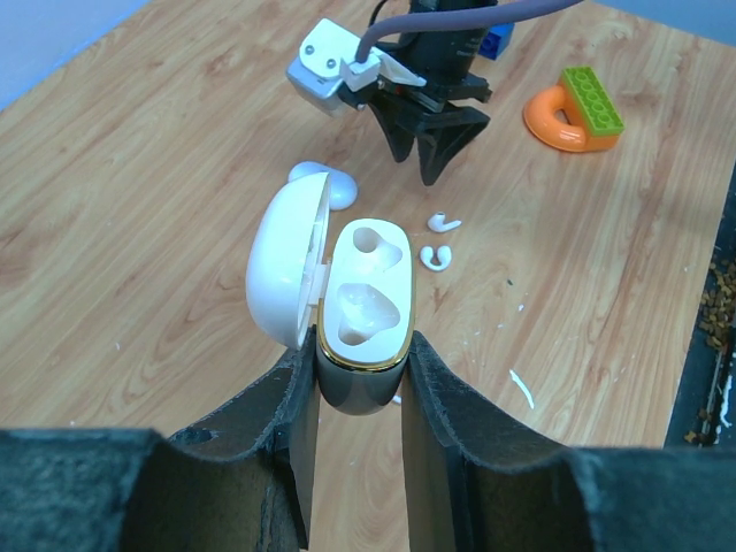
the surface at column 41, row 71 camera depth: 21.7in
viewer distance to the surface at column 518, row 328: 16.5in
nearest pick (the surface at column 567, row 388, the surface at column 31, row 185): The surface at column 567, row 388
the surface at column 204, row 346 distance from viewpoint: 15.8in
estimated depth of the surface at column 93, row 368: 15.4in
